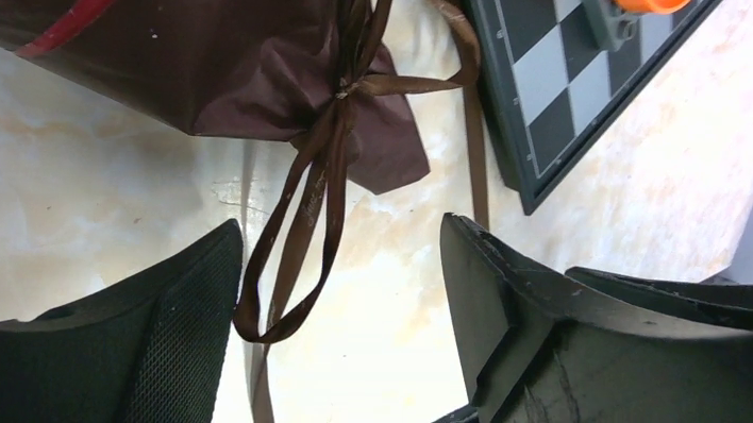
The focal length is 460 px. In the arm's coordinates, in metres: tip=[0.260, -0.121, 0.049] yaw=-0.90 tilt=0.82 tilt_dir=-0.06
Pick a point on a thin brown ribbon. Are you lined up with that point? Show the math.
Thin brown ribbon: pixel (321, 146)
Spot straight below the gripper: (288, 193)
Offset right in the picture ≈ -0.006 m, after correcting for the viewing angle (in raw pixels, the point is right of the landing spot)
Offset up in the picture ≈ 0.026 m
Picture right, in the arm's axes = (cos(yaw), sin(yaw)) = (cos(-0.90), sin(-0.90)) = (0.622, -0.783)
Picture up, in the arm's axes = (-sin(yaw), cos(yaw)) = (0.783, 0.622)
Move = offset right × picture right + offset up × picture up = -0.006 × (0.622, -0.783) + 0.026 × (0.783, 0.622) = (0.017, 0.021) m
Target = tip + move = (0.260, -0.121) + (0.017, 0.021) = (0.277, -0.100) m
Length of the move = √(0.017² + 0.021²) = 0.027 m
Lined up (within 0.02 m)? 0.027 ≥ 0.02, so no
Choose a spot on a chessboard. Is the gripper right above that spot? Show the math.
Chessboard: pixel (559, 85)
Spot straight below the gripper: (288, 193)
Offset right in the picture ≈ 0.143 m
Offset up in the picture ≈ 0.035 m
Picture right, in the arm's axes = (cos(yaw), sin(yaw)) = (cos(-0.90), sin(-0.90)) = (0.622, -0.783)
Picture up, in the arm's axes = (-sin(yaw), cos(yaw)) = (0.783, 0.622)
Move = offset right × picture right + offset up × picture up = 0.143 × (0.622, -0.783) + 0.035 × (0.783, 0.622) = (0.116, -0.090) m
Target = tip + move = (0.260, -0.121) + (0.116, -0.090) = (0.376, -0.211) m
Length of the move = √(0.116² + (-0.090)²) = 0.147 m
Lined up (within 0.02 m)? 0.147 ≥ 0.02, so no
